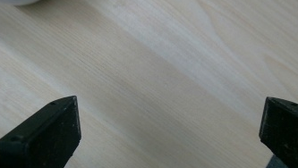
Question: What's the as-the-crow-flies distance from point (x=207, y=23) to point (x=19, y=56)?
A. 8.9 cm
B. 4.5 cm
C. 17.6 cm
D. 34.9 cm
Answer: C

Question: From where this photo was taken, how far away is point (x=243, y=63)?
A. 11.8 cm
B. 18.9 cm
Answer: B

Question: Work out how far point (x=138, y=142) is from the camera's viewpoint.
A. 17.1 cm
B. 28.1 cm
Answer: A

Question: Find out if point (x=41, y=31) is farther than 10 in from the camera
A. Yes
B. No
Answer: B

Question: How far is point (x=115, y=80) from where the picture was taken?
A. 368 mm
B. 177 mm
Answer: B

